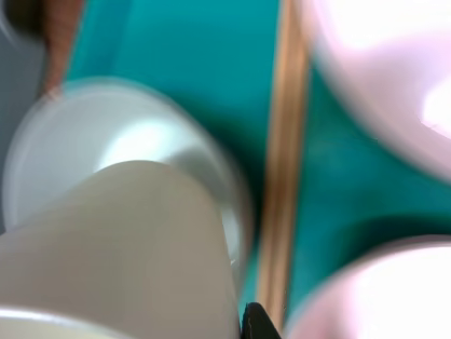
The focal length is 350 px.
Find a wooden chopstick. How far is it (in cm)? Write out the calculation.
Position in the image: (290, 68)
Opposite edges: (267, 163), (300, 166)
Size in the image = √((300 − 267)² + (166 − 163)²) = 33 px
True size ≈ 1.5 cm
Depth = focal length × true size ÷ size in the image = 350 × 1.5 ÷ 33 = 15.9 cm
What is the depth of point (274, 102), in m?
0.154
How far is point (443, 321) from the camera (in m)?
0.133
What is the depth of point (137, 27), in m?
0.174
